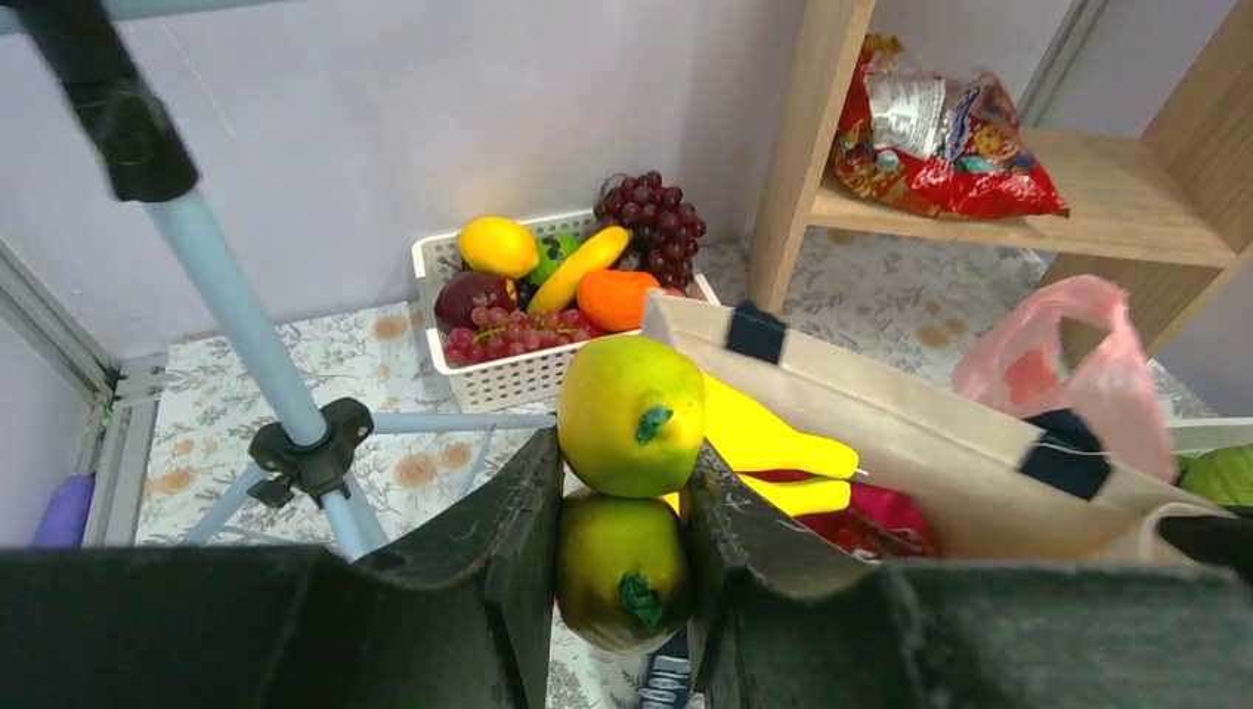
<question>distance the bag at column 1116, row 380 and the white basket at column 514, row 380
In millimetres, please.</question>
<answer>Estimated: 479 millimeters.</answer>
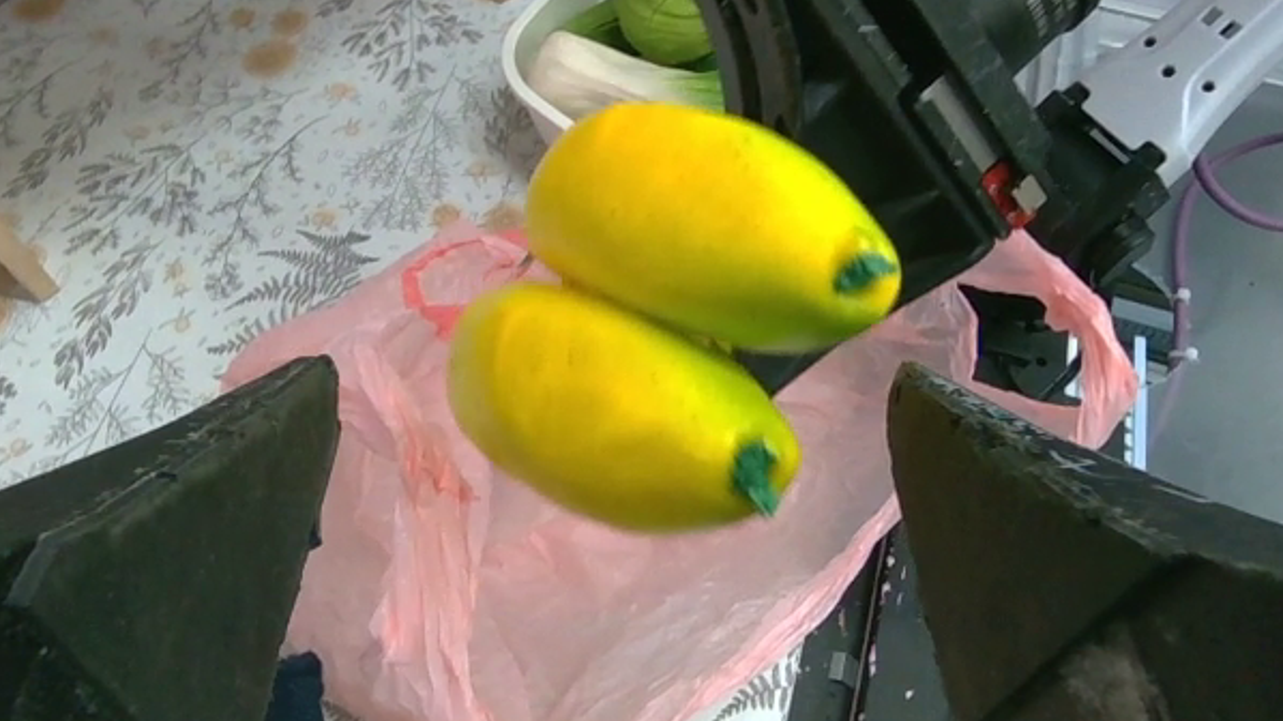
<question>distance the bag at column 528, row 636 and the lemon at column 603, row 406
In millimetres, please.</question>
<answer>Estimated: 310 millimeters.</answer>
